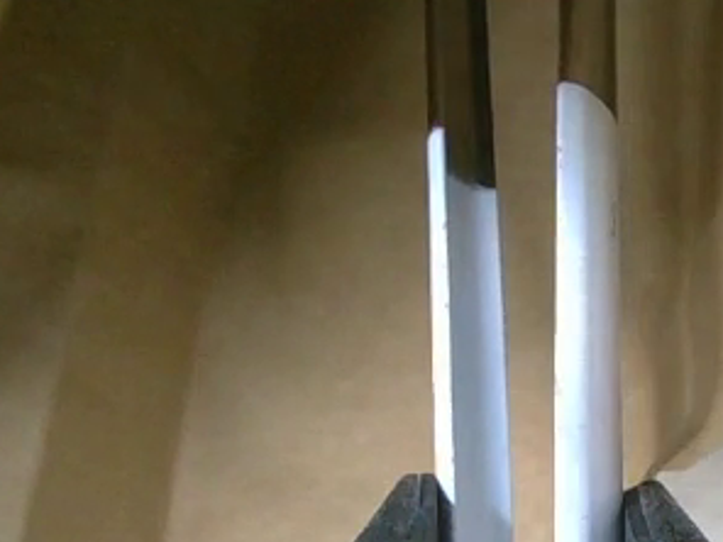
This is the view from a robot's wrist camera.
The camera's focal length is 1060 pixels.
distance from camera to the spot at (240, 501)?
The depth is 8.8 inches.
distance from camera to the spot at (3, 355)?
The depth is 7.8 inches.
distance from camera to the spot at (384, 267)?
The depth is 8.7 inches.
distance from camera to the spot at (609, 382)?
The depth is 5.2 inches.
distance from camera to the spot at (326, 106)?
The depth is 8.9 inches.
